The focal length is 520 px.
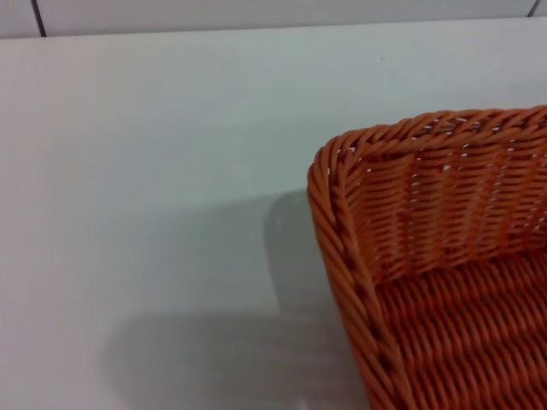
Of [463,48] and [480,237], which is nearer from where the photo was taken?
[480,237]

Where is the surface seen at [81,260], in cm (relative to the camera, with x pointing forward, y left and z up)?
(26.7, 9.5, -2.7)

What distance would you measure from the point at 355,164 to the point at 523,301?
0.126m

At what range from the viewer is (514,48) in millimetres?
422

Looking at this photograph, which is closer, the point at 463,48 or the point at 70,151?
the point at 70,151

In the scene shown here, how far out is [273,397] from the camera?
0.238 metres

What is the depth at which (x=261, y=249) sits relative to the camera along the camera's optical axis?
0.282 meters

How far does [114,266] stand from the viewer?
0.875 ft

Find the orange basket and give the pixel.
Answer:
(445, 257)

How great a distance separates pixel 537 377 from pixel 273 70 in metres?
0.250

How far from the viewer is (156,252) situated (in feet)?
0.900

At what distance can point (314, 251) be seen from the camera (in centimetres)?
28.5

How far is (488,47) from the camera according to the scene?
16.45 inches

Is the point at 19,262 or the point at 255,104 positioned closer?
the point at 19,262

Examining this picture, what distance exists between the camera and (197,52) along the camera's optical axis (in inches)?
14.73

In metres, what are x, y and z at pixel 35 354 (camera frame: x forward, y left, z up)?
(0.238, 0.105, -0.067)

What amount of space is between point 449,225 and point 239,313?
0.384ft

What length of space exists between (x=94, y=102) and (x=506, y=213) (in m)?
0.253
